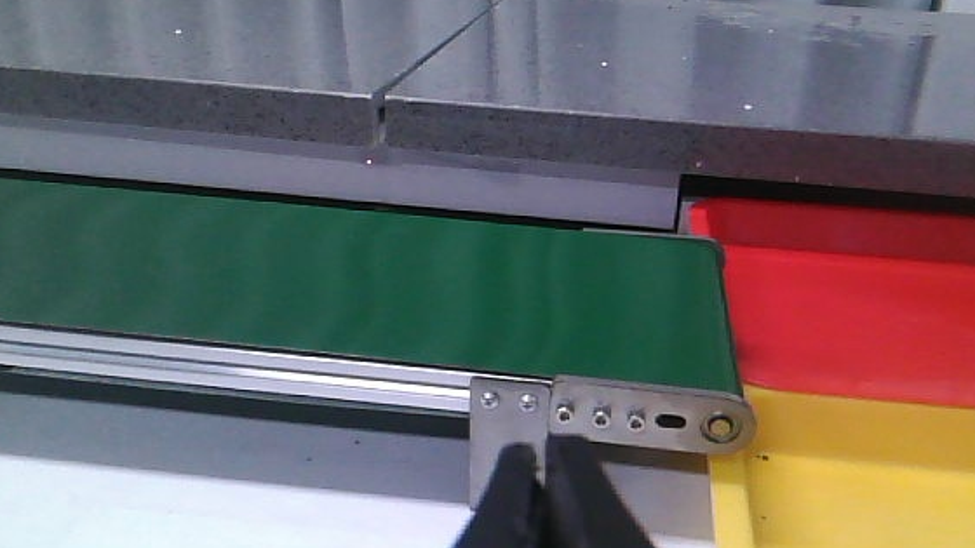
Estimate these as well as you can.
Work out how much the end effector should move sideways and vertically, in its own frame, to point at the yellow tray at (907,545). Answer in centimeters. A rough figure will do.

Right: 15 cm and down: 16 cm.

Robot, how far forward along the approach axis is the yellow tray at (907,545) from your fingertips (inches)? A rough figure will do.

8 in.

